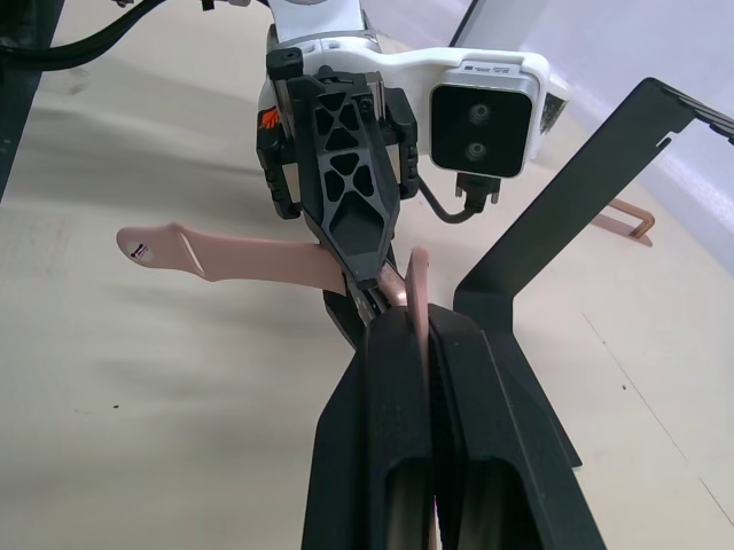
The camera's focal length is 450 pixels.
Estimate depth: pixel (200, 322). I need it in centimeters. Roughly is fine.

Roughly 21 centimeters.

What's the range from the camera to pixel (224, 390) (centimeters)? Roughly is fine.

Roughly 20 centimeters.

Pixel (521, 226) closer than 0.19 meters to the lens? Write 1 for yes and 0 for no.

0

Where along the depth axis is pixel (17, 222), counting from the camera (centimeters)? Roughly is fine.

Roughly 21 centimeters.

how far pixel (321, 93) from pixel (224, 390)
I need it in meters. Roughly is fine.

Roughly 0.13 meters.

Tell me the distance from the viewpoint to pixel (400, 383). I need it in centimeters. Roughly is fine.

Roughly 7 centimeters.

